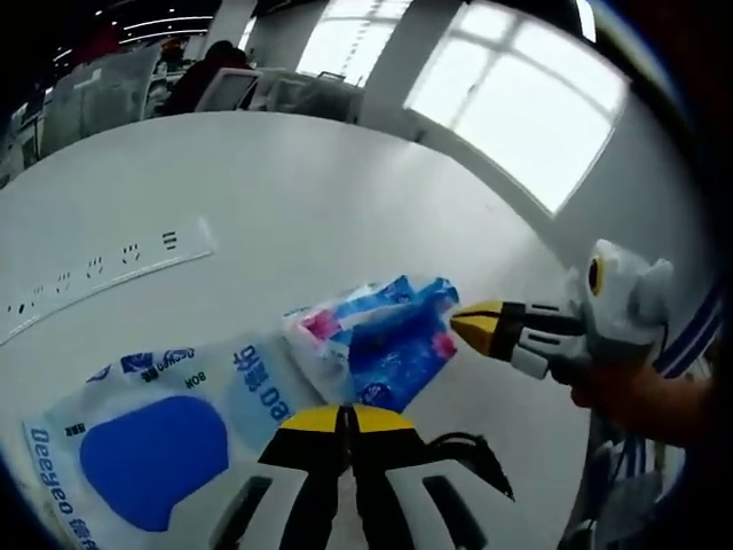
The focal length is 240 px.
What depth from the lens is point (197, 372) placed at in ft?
0.409

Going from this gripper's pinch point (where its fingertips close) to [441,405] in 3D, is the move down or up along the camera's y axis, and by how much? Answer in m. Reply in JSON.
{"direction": "down", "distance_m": 0.049}

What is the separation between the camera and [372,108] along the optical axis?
230.4cm

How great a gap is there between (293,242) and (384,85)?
3.004 m

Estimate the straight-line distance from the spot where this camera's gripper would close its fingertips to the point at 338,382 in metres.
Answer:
0.009

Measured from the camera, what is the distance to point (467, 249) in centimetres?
39.8

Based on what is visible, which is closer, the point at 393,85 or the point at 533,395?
the point at 533,395

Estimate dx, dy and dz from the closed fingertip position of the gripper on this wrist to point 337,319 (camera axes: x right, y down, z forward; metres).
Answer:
(-0.009, -0.032, 0.024)

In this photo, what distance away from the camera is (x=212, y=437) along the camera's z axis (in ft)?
0.337

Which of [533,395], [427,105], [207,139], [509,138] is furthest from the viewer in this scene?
[427,105]

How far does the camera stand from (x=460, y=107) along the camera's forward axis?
166.7 centimetres

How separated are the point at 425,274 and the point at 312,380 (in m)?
0.207

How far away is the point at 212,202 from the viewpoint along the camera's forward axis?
23.7cm

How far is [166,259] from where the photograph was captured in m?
0.170

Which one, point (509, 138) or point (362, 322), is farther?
point (509, 138)

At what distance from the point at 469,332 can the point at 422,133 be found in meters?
2.507

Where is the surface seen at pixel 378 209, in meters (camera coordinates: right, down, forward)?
(0.034, -0.123, 0.358)

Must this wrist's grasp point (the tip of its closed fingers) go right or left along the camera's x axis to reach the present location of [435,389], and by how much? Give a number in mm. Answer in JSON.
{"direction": "right", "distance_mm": 72}

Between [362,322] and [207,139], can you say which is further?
[207,139]

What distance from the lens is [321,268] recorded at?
0.766ft

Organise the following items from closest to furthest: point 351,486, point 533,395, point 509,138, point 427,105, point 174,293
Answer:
point 351,486 → point 174,293 → point 533,395 → point 509,138 → point 427,105

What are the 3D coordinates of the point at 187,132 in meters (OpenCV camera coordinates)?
(-0.365, -0.338, 0.345)

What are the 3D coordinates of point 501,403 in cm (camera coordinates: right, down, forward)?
(15.5, 12.2, 20.5)

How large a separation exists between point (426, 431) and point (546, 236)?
199.4 centimetres

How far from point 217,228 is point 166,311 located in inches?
4.18

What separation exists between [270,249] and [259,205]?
0.256ft

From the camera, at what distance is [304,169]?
0.365 metres
